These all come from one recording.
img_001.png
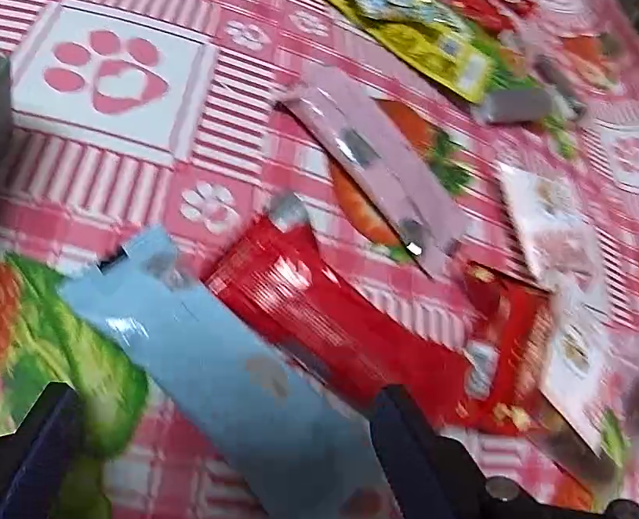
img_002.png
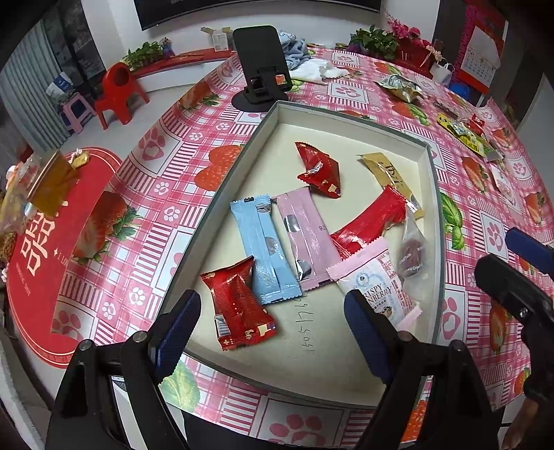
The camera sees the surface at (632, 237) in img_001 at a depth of 11.4 inches.
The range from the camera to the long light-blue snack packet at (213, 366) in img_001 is 4.5 inches.
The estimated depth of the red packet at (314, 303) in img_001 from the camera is 5.2 inches.
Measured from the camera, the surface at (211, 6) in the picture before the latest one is 7.3 inches away.
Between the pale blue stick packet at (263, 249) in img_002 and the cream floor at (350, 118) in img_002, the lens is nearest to the pale blue stick packet.
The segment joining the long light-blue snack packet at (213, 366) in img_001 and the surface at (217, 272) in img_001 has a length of 1.0 inches.
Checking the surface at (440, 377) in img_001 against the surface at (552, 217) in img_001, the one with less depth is the surface at (440, 377) in img_001.
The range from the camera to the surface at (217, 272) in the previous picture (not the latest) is 5.0 inches.
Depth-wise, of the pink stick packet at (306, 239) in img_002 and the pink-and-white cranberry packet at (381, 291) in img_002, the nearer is the pink-and-white cranberry packet.
